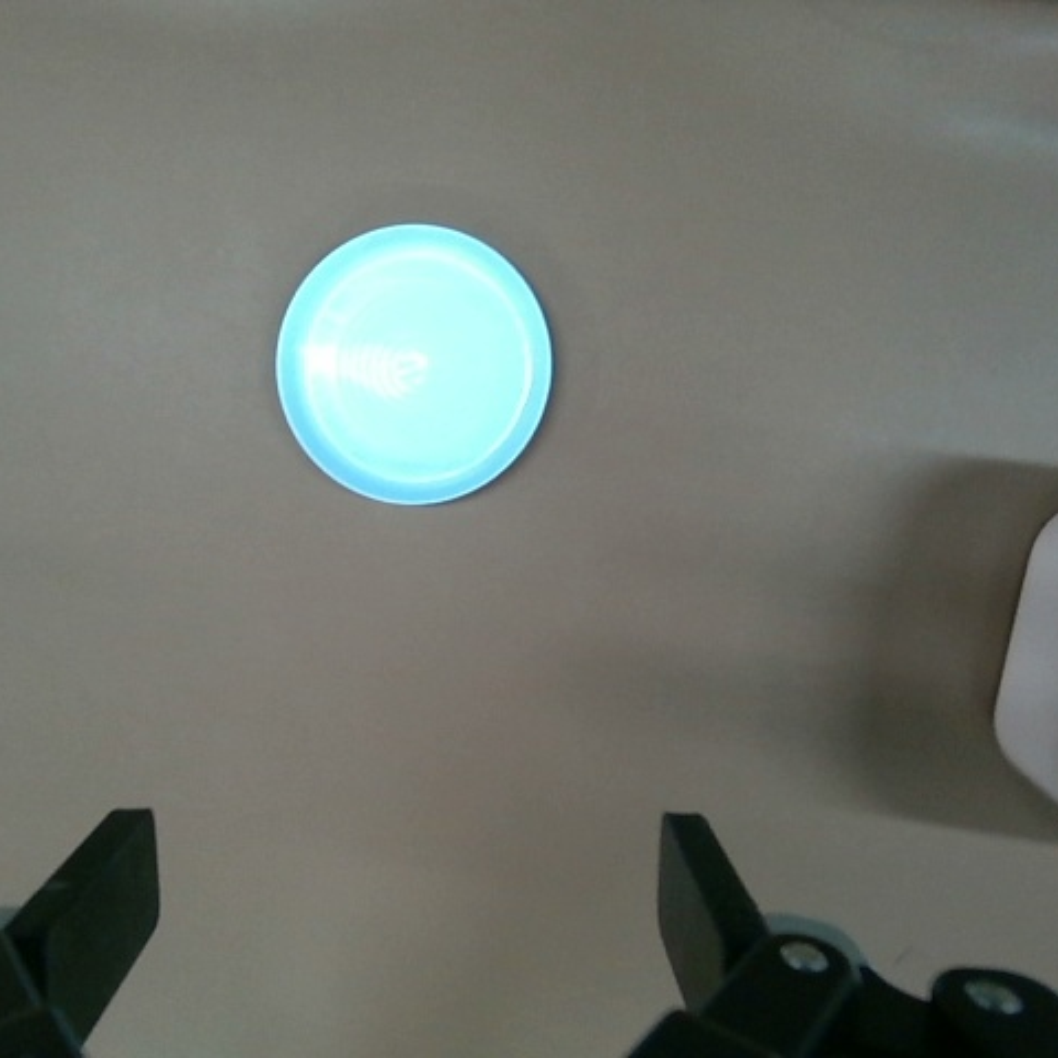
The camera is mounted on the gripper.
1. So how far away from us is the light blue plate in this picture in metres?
around 0.582 meters
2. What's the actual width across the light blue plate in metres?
around 0.183 meters
